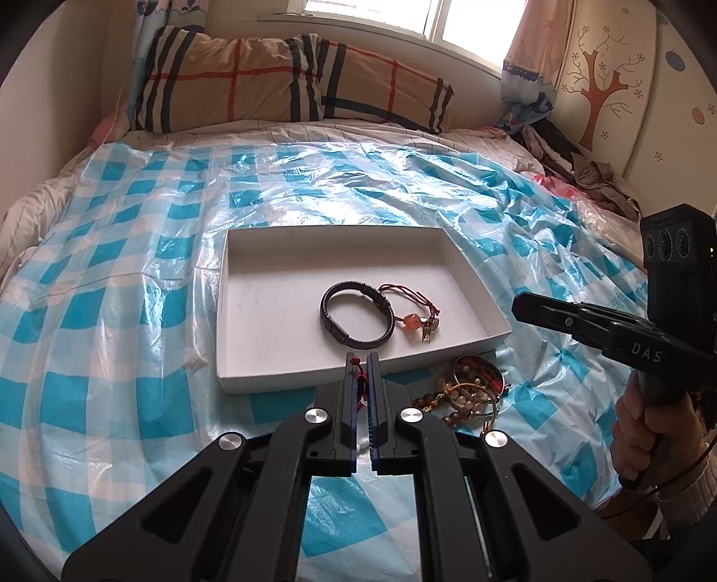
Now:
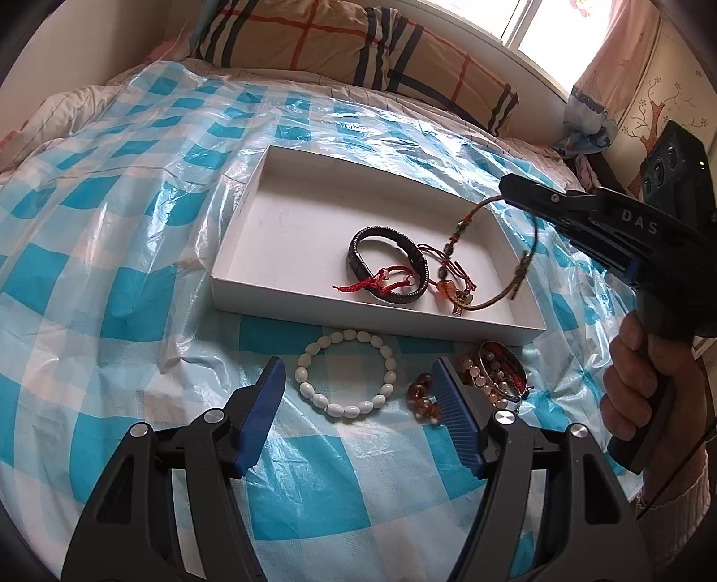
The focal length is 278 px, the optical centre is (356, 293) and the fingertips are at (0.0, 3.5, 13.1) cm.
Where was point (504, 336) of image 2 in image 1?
[474, 349]
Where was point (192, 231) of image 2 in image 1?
[186, 331]
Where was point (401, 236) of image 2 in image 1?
[363, 285]
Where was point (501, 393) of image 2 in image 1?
[478, 399]
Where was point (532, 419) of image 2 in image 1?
[513, 413]
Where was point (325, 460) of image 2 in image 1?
[342, 490]
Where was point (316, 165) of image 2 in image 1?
[274, 236]
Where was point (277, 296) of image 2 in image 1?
[272, 378]
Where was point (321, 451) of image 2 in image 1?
[338, 485]
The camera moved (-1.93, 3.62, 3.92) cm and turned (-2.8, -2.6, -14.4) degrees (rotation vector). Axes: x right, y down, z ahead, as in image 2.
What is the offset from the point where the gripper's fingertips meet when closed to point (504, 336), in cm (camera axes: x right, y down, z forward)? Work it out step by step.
Match in image 1: (474, 349)
Lens distortion: too large to triangulate
Depth ≈ 22.3 cm
Right of the camera ≈ 13.3 cm
Down from the camera ≈ 3.9 cm
Offset = (right, down, depth) - fingertips = (13.3, 3.9, 22.3) - (0.0, 3.5, 13.1) = (13.3, 0.4, 9.2) cm
Is that point where the fingertips would close? no
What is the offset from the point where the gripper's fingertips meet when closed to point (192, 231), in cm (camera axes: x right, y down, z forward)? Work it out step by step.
Match in image 1: (186, 331)
Lens distortion: too large to triangulate
Depth ≈ 19.8 cm
Right of the camera ≈ -13.7 cm
Down from the camera ≈ -5.2 cm
Offset = (right, down, depth) - fingertips = (-13.7, -5.2, 19.8) - (0.0, 3.5, 13.1) = (-13.7, -8.7, 6.7) cm
Is that point where the fingertips would close? no
